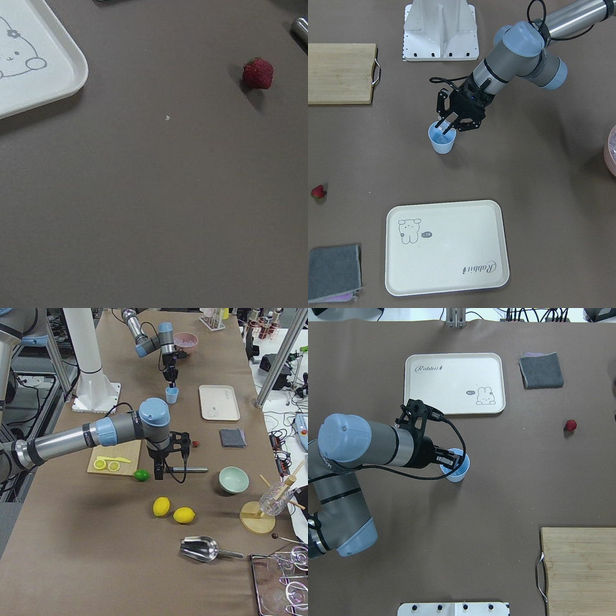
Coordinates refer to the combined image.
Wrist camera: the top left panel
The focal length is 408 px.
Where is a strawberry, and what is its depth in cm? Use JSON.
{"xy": [259, 73], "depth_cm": 42.5}
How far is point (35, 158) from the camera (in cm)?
29.9
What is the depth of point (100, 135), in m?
0.33
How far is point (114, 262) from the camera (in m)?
0.29
